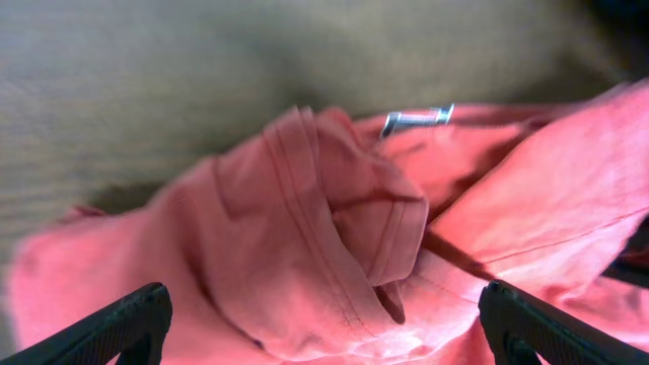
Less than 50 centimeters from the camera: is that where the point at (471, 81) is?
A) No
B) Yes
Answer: B
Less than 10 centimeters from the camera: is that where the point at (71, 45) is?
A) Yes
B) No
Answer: B
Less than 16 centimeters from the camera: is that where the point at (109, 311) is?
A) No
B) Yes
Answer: B
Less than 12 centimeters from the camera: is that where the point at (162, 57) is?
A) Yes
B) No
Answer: B
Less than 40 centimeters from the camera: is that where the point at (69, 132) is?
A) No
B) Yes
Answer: B
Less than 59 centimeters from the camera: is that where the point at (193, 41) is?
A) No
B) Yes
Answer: B
